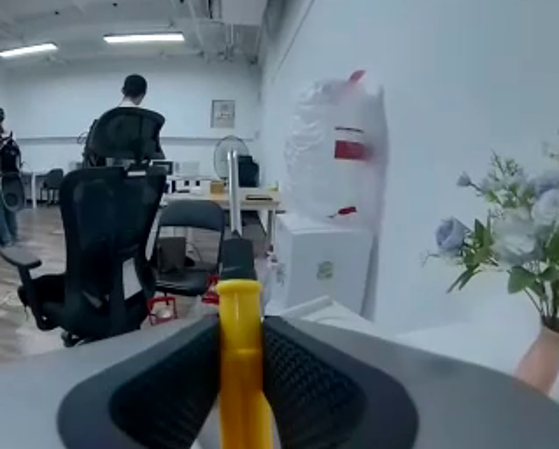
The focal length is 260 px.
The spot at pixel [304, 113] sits 0.83 metres from the camera.
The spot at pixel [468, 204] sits 0.51 metres from the camera.
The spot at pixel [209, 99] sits 4.33 metres from the camera.
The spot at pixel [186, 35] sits 3.56 metres from the camera.
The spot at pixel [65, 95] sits 3.69 metres from the camera.
